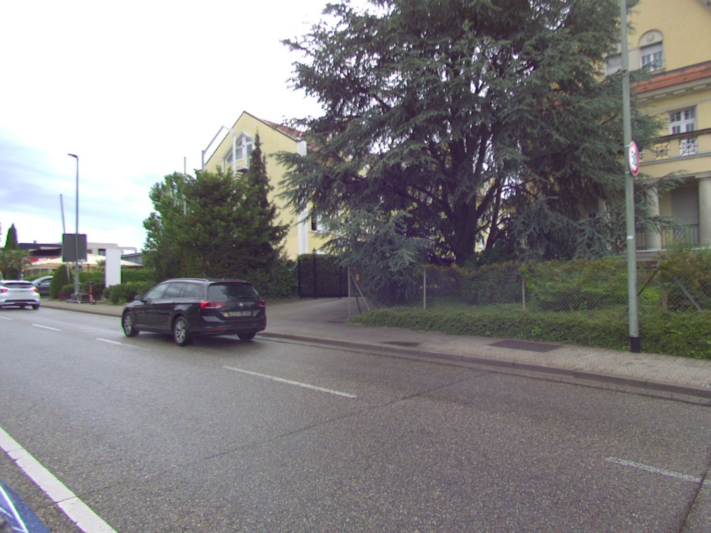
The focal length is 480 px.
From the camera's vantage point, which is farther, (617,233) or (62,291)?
(62,291)

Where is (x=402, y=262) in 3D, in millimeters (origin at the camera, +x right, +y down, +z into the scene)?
(1206, -111, 12210)

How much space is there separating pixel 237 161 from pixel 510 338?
35432 millimetres

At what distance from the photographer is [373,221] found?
1223 centimetres

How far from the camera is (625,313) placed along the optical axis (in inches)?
343

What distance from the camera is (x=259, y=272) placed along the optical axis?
22.0 metres

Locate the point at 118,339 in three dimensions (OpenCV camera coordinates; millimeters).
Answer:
(-5938, 1770, 12482)

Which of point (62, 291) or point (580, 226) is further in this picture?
point (62, 291)

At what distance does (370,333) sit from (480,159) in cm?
537

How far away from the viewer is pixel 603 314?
384 inches

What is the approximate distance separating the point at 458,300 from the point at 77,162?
2674 cm

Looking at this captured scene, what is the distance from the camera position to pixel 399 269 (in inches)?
486

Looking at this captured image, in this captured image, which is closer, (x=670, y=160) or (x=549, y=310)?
(x=549, y=310)

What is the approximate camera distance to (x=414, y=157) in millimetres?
11773

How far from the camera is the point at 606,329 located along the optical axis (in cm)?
877

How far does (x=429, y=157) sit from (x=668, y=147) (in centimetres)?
1404

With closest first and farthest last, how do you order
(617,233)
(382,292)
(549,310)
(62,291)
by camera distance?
(549,310) < (617,233) < (382,292) < (62,291)

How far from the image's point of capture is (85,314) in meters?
22.8

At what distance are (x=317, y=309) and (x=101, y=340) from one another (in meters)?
8.12

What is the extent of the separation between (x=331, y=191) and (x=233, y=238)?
7388mm

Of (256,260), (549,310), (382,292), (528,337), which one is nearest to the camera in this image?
(528,337)

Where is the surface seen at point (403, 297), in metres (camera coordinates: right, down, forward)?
(1.57, 0.98, 15.73)

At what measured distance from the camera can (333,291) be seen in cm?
2515
